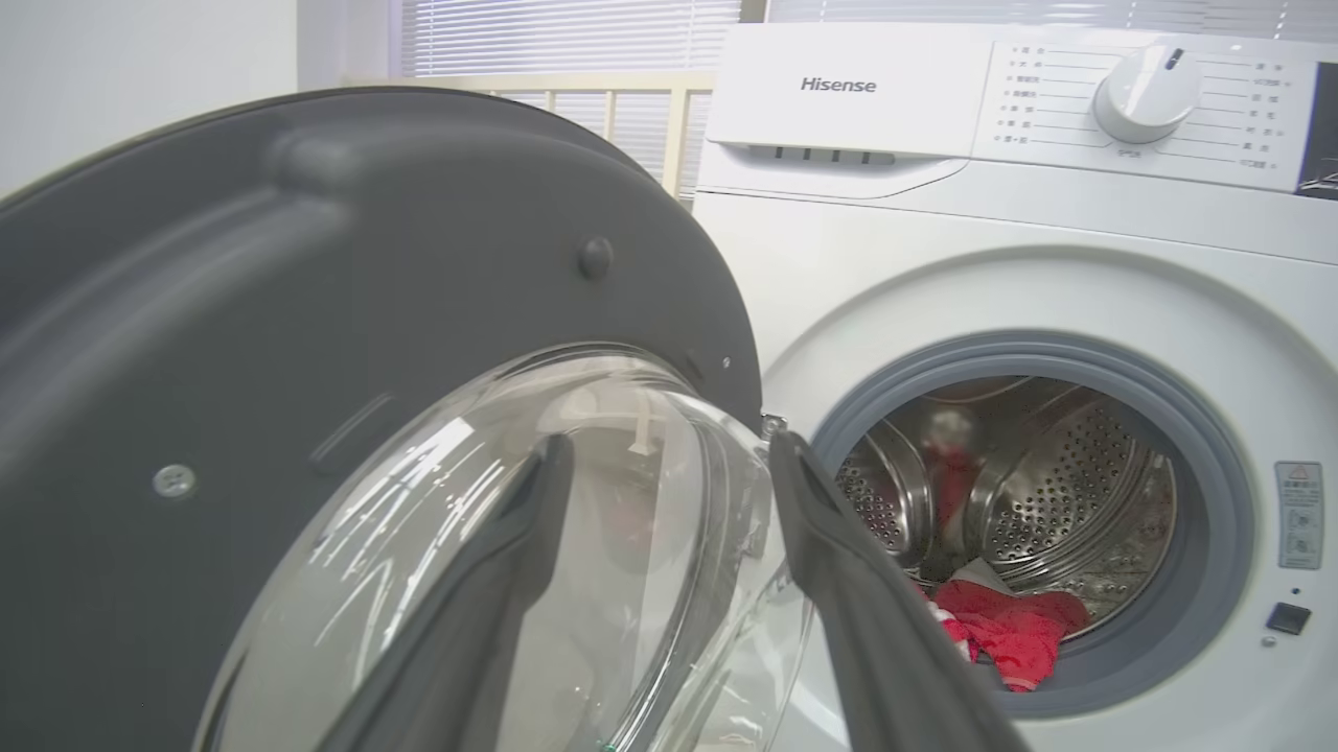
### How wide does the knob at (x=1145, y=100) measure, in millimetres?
59 millimetres

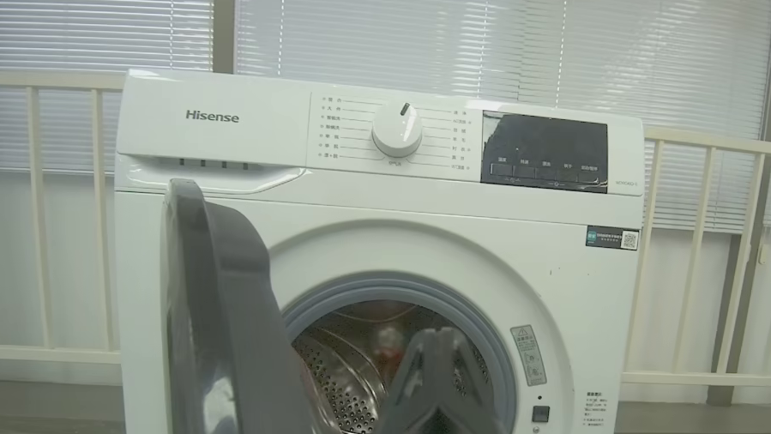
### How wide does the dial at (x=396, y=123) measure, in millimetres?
52 millimetres

